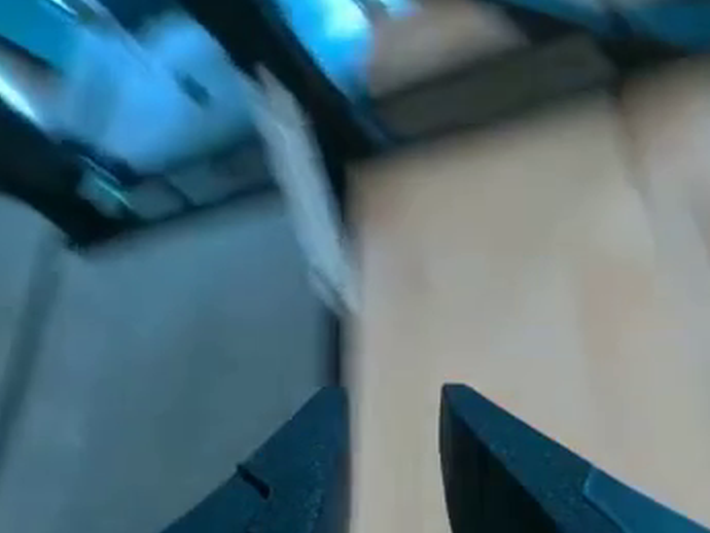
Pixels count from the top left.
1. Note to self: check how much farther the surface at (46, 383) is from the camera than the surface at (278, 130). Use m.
1.385 m
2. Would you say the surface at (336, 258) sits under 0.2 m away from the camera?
no
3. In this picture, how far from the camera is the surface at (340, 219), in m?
0.499 m
